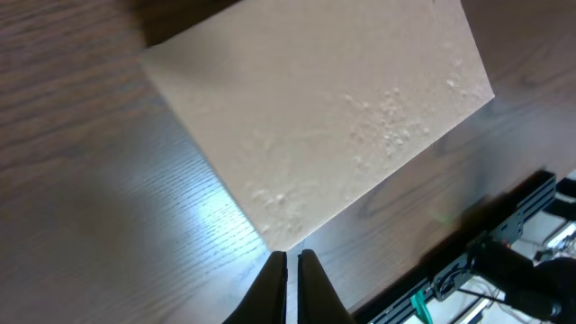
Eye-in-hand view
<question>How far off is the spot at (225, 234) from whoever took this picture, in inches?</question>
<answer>Approx. 12.2 in</answer>
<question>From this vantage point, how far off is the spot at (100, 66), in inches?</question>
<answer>Approx. 8.8 in</answer>
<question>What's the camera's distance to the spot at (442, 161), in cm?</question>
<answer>Approx. 40.6 cm</answer>
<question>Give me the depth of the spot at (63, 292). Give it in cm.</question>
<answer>Approx. 26.4 cm</answer>
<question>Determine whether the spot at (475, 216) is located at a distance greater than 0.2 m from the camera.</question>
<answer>Yep</answer>
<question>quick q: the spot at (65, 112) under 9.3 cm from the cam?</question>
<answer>Nope</answer>
